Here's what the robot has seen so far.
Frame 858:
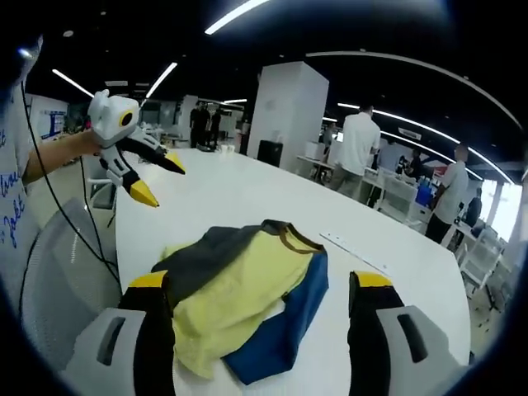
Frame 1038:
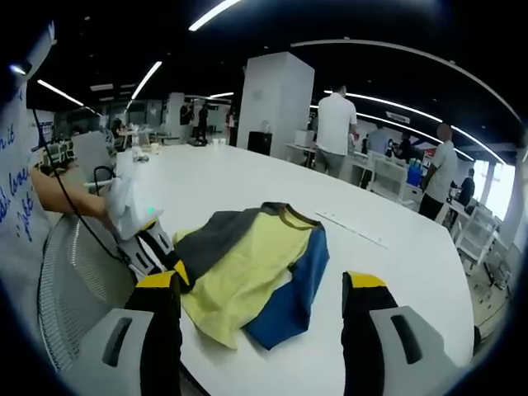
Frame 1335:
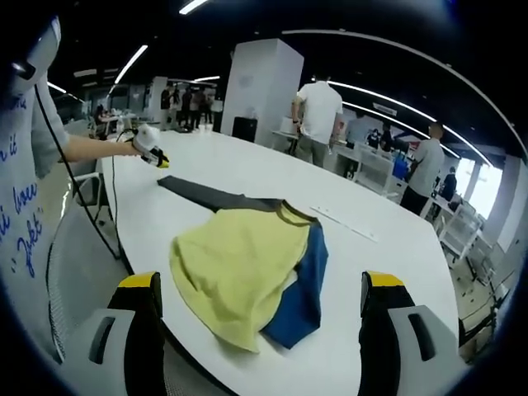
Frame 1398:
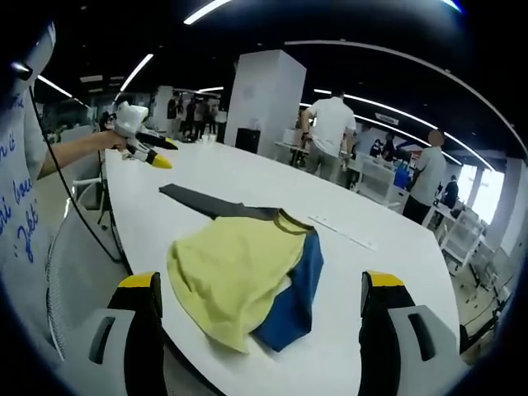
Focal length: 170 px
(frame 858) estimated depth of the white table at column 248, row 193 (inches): 30.4
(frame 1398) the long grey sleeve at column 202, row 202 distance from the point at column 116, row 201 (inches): 13.4
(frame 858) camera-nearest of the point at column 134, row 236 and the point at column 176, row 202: point at column 134, row 236
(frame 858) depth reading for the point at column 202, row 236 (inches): 17.2
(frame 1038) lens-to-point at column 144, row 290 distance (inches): 2.9
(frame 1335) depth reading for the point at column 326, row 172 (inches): 42.2
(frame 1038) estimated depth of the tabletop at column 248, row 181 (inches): 31.9
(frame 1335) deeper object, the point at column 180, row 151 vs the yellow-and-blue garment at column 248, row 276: point at column 180, row 151
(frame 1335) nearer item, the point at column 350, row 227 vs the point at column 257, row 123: point at column 350, row 227
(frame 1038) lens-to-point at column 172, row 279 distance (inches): 3.4
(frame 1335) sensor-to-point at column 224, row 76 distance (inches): 125.5
